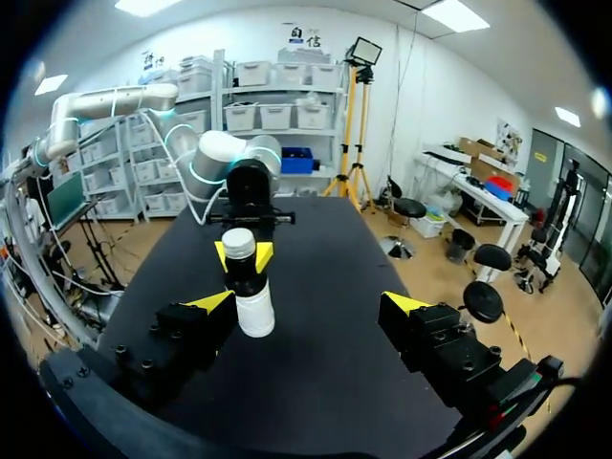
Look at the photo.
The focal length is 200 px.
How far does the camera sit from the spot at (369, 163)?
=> Estimated at 240cm.
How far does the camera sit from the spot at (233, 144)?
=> Estimated at 41cm.
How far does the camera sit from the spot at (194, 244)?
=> Estimated at 52cm.
